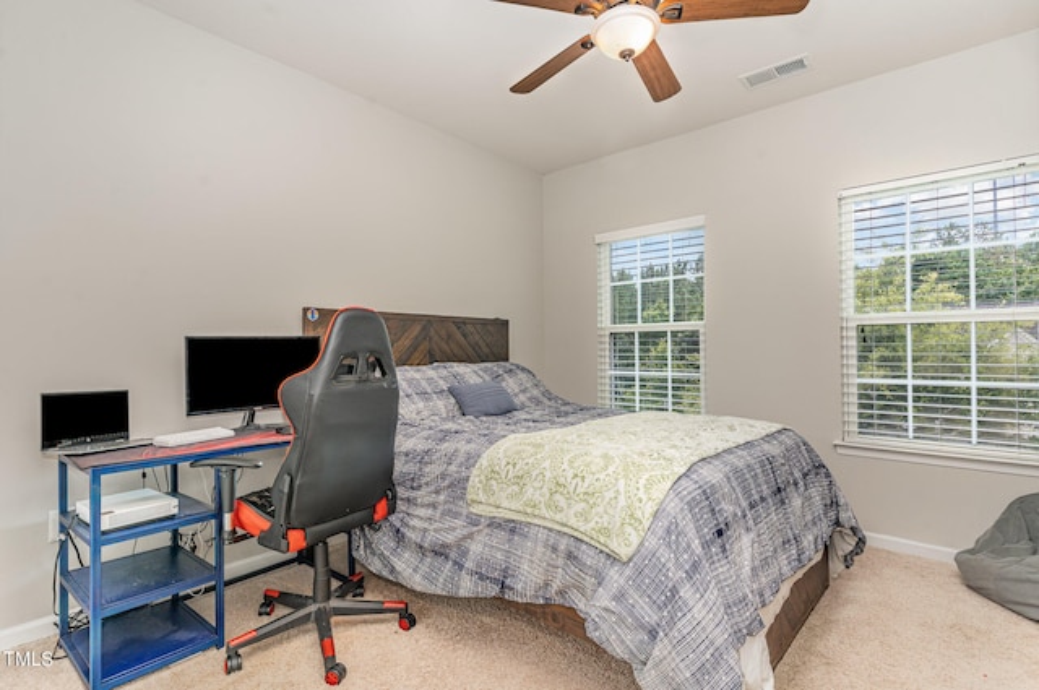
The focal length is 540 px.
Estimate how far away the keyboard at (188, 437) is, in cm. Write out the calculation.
Opposite edges: (151, 443), (234, 431)
True size ~ 35.2 cm
Size in the image = sqrt((234 - 151)**2 + (443 - 431)**2) = 84 px
Depth = focal length * true size / size in the image = 540 * 35.2 / 84 = 226.3 cm
